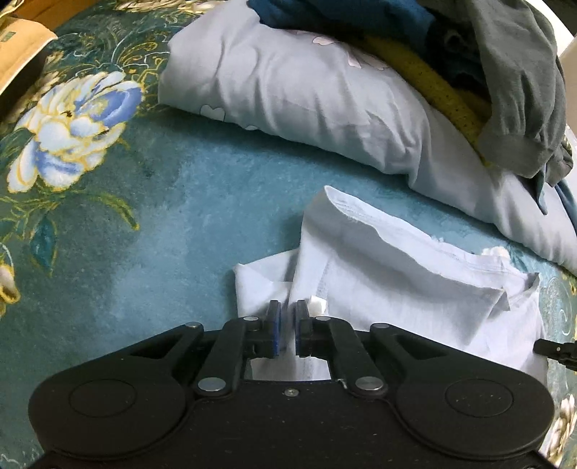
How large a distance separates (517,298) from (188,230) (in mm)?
359

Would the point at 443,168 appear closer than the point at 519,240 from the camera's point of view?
Yes

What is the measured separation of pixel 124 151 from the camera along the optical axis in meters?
0.206

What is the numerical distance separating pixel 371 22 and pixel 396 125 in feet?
0.418

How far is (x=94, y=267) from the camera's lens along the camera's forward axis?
6.46 inches

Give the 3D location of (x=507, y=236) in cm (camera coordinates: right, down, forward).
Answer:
(27.2, -0.5, 26.4)

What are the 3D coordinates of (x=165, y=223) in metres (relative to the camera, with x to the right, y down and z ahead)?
(-0.099, -0.014, 0.192)

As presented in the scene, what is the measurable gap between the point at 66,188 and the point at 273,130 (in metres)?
0.200

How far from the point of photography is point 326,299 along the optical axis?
17.7cm

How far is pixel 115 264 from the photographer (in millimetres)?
170

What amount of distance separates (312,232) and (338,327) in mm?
96

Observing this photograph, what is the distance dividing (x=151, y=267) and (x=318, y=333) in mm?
136

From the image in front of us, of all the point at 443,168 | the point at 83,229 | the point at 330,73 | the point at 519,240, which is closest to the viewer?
the point at 83,229

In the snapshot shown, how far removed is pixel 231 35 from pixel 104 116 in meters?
0.159

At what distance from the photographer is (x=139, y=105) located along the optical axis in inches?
8.99

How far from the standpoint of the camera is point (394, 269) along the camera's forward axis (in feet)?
0.608

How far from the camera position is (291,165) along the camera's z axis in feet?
0.775

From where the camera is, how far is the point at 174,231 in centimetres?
19.1

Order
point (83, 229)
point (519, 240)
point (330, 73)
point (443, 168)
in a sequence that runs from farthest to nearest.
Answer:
point (519, 240), point (443, 168), point (330, 73), point (83, 229)

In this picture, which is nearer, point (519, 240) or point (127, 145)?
point (127, 145)

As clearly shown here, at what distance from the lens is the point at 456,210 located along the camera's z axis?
0.267m

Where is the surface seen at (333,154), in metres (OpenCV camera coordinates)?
(0.039, -0.084, 0.252)
